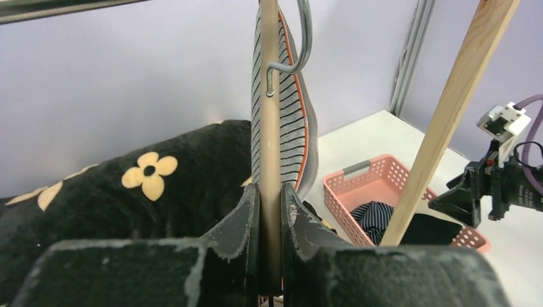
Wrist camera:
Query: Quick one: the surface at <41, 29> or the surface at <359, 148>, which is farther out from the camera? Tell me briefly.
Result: I think the surface at <359, 148>.
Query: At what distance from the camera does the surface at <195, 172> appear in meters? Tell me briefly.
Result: Somewhere near 0.528 m.
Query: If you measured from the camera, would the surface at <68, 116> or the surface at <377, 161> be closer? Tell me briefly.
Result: I'd say the surface at <68, 116>.
